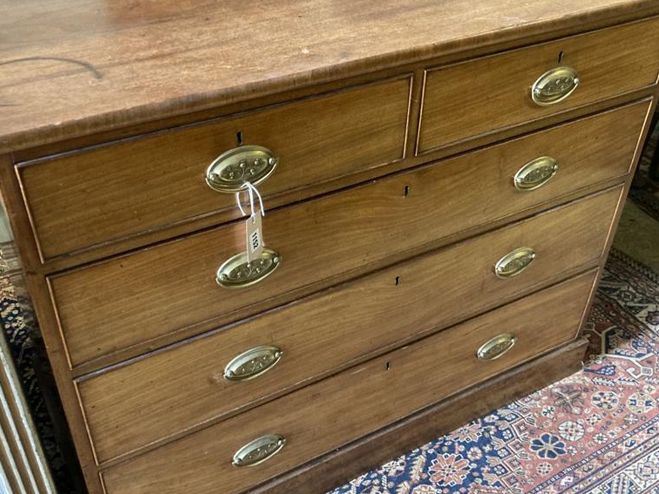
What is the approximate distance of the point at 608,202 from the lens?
1.52 meters

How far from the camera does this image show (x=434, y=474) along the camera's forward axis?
1.55m

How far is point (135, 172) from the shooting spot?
0.91 meters

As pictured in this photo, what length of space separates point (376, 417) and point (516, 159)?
1.95 ft

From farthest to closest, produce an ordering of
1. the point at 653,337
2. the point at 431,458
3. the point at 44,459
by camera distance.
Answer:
the point at 653,337
the point at 431,458
the point at 44,459

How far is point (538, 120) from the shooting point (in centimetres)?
127

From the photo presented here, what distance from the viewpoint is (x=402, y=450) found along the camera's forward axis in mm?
1584

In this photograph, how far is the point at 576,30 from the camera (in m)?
1.18

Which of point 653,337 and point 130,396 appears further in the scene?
point 653,337

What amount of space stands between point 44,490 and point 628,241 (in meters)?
1.83

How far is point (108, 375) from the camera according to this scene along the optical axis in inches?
41.3

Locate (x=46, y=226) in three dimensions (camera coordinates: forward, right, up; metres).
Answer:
(0.88, -0.35, 0.03)

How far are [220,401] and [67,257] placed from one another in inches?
15.9

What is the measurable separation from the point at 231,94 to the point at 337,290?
17.2 inches

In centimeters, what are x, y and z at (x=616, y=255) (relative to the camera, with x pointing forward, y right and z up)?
(219, 87, -3)

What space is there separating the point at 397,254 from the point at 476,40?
38 centimetres

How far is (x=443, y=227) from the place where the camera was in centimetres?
129

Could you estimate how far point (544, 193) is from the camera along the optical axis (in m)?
1.39

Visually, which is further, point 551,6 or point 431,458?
point 431,458

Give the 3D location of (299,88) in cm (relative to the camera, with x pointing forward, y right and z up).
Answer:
(96, -4, 21)

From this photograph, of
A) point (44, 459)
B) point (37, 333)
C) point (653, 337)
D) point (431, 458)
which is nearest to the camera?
point (44, 459)

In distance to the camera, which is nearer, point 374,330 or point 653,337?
point 374,330

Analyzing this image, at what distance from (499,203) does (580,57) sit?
11.2 inches
